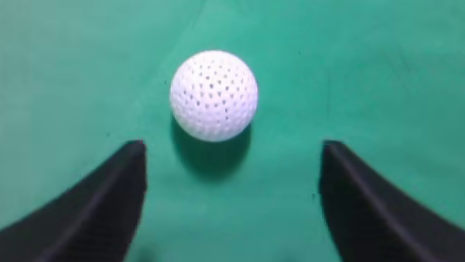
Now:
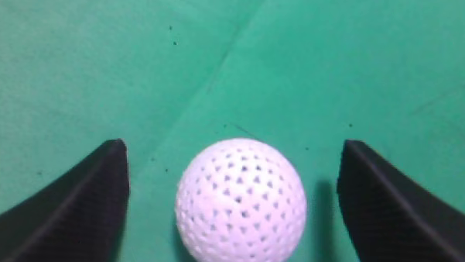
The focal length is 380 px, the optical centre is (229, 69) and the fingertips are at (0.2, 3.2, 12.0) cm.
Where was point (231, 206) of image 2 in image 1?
[203, 81]
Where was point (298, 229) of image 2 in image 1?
[250, 103]
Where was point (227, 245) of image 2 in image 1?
[201, 107]
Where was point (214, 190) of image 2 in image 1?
[193, 74]
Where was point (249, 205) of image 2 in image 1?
[214, 80]
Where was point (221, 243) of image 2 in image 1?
[197, 106]
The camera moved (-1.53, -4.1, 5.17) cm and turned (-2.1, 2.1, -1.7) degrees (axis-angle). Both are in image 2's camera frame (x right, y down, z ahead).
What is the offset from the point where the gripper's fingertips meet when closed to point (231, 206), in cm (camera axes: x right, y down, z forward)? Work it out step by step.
Same point in image 1: (203, 81)
Lens distortion: small
Corrected for the turn = (203, 81) rotated by (2.1, -2.1, 1.7) degrees = (189, 66)
Shift in y = 66 - 206 = -140 px
Pixels from centre = 66 - 69 = -3 px
Depth = (focal length * move down - pixels from centre * move ahead) / shift = (380 * (-4.1) - (-3) * 5.17) / (-140) = (-1558 - (-15.51)) / (-140) = -1542.49 / (-140) = 11.0 cm
Right of the camera = (x - centre x) * depth / focal length = (231 - 229) * 11.0 / 380 = 0.1 cm
Down from the camera = (y - centre y) * depth / focal length = (206 - 69) * 11.0 / 380 = 4.0 cm
From the fingertips = (right, down, depth) - fingertips = (0.1, 4.0, 11.0) - (0.2, 3.2, 12.0) = (-0.1, 0.8, -1.0) cm
Between the fingers? yes
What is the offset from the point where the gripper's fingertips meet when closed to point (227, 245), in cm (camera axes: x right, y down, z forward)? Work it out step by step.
Same point in image 1: (201, 107)
Lens distortion: small
Corrected for the turn = (201, 107) rotated by (2.1, -2.1, 1.7) degrees = (186, 92)
Shift in y = 92 - 245 = -153 px
Pixels from centre = 92 - 69 = 23 px
Depth = (focal length * move down - pixels from centre * move ahead) / shift = (380 * (-4.1) - 23 * 5.17) / (-153) = (-1558 - 118.91) / (-153) = -1676.91 / (-153) = 11.0 cm
Right of the camera = (x - centre x) * depth / focal length = (227 - 229) * 11.0 / 380 = -0.1 cm
Down from the camera = (y - centre y) * depth / focal length = (245 - 69) * 11.0 / 380 = 5.1 cm
From the fingertips = (right, down, depth) - fingertips = (-0.1, 5.1, 11.0) - (0.2, 3.2, 12.0) = (-0.3, 1.9, -1.0) cm
Between the fingers? maybe
